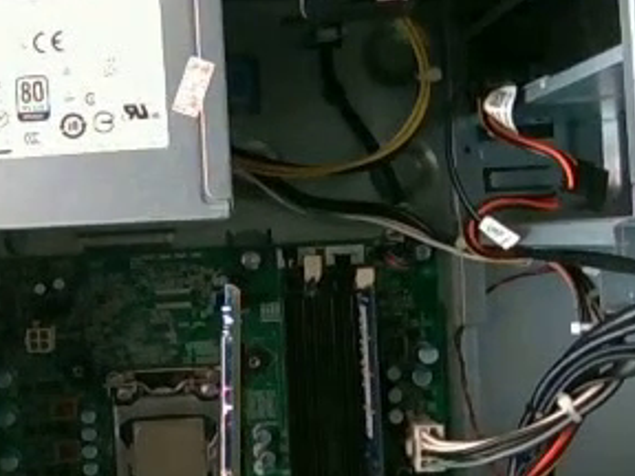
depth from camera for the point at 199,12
It's roughly 230 millimeters from the lens.
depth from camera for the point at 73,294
It's roughly 362 millimeters from the lens.
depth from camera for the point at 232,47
It's roughly 383 millimeters from the lens.
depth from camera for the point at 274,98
It's roughly 385 millimeters from the lens.
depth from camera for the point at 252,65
It's roughly 383 millimeters from the lens.
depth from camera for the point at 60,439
It's roughly 358 millimeters from the lens.
